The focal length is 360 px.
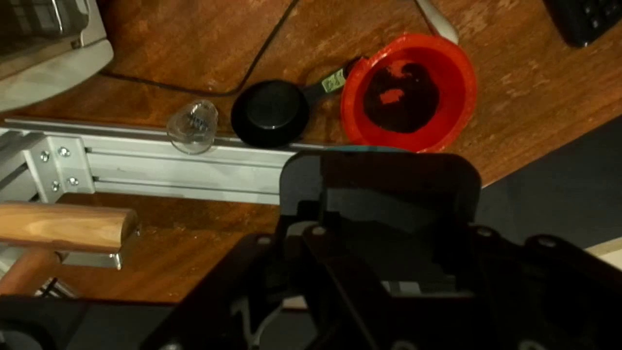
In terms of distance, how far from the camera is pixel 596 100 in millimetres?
450

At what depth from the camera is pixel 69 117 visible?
17.38 inches

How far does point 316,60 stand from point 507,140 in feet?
0.911

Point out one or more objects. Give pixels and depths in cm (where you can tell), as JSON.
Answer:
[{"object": "scoop", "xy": [369, 148]}, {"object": "red bowl", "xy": [459, 92], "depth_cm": 40.0}]

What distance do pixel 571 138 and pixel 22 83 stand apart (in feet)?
1.955

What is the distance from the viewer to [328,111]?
44.7cm

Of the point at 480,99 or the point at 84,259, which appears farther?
the point at 480,99

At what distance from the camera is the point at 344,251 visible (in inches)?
4.22

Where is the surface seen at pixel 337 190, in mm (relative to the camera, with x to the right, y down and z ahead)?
(10, 6, 144)

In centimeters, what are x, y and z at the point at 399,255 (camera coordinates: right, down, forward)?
(3.6, 3.3, 14.9)

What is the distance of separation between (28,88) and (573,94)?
56.5cm

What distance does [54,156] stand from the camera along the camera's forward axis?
16.14 inches

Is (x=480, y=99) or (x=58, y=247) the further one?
(x=480, y=99)

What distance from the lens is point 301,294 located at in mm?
122

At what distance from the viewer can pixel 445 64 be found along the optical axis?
0.389 metres

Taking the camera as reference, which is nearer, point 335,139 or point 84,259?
point 84,259

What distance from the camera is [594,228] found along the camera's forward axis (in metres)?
1.586

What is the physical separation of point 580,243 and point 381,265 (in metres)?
1.920
